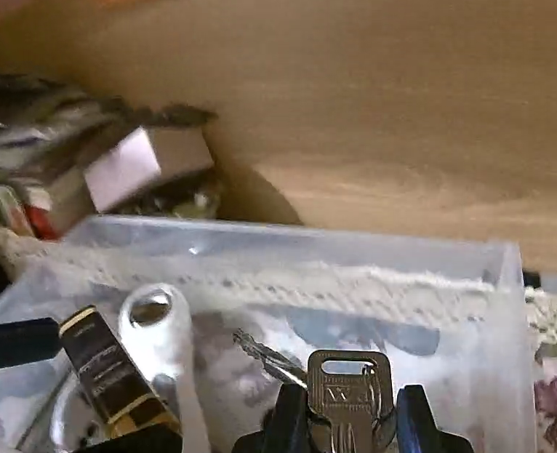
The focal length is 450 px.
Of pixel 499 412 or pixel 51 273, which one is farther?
pixel 51 273

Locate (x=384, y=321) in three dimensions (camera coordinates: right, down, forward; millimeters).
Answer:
(62, 56, 256)

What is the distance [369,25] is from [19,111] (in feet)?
0.893

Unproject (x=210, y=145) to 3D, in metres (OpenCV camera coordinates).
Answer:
(-0.055, -0.065, 0.357)

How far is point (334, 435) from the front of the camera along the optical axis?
10.6 centimetres

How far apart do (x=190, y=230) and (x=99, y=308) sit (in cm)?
11.4

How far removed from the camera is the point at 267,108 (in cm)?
32.4

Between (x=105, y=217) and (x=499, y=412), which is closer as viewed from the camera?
(x=499, y=412)

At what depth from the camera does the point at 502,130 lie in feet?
0.865

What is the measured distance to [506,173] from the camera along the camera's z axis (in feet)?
0.905

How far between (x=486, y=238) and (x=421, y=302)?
0.291 ft

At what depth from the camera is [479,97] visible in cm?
26.0

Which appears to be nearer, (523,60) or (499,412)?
(499,412)

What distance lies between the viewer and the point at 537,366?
8.09 inches

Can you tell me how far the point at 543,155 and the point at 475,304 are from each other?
11.3cm

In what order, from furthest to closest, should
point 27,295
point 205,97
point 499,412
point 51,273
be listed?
point 205,97 > point 51,273 > point 27,295 > point 499,412

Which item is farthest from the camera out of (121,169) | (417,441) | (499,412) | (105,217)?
(121,169)

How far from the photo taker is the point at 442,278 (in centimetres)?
26.0

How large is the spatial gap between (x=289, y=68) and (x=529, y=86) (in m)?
0.159

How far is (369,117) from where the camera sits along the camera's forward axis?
0.976ft

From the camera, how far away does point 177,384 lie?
0.211 metres

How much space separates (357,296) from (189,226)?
0.111m

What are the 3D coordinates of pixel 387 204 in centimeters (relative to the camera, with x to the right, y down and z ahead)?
(7.9, -1.7, 32.5)
